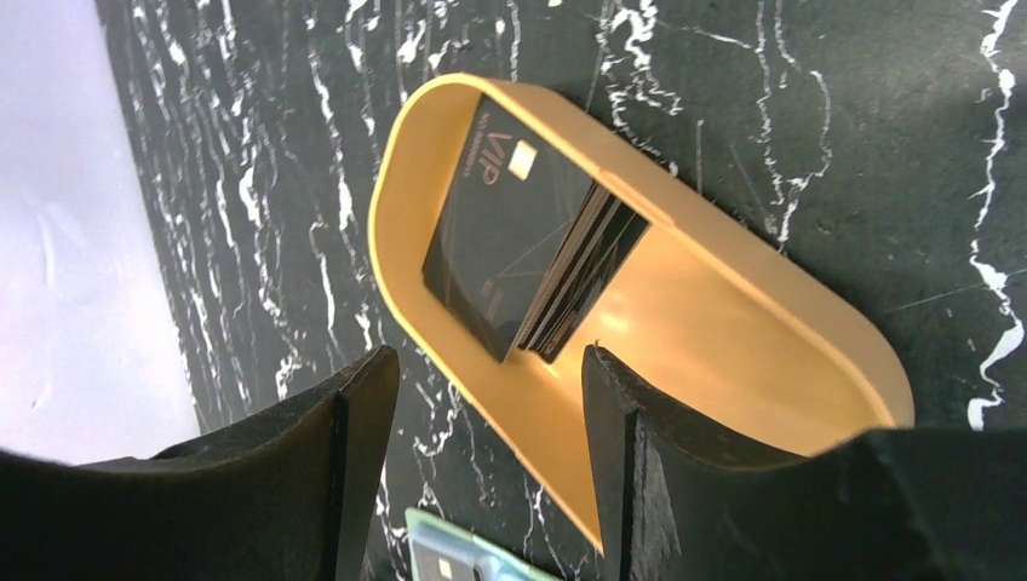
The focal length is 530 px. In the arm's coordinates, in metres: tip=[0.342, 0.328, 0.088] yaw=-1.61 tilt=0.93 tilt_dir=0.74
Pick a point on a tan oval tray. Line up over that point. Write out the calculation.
Tan oval tray: pixel (776, 352)
Where the gripper would land: (607, 310)
Offset right in the image: about 0.059 m
Offset up in the image: about -0.002 m
Image right, in the arm's axes = (cos(yaw), sin(yaw)) = (cos(-1.61), sin(-1.61)) = (-0.039, -0.999)
Image up, in the arm's axes = (-sin(yaw), cos(yaw)) = (0.999, -0.039)
Move = offset right * image right + offset up * image up = 0.059 * (-0.039, -0.999) + (-0.002) * (0.999, -0.039) = (-0.004, -0.059) m
Target = tip + move = (0.342, 0.328) + (-0.004, -0.059) = (0.338, 0.269) m
Distance to move = sqrt((-0.004)^2 + (-0.059)^2) = 0.059 m
Lined up to begin with (within 0.02 m)? 0.059 >= 0.02, so no
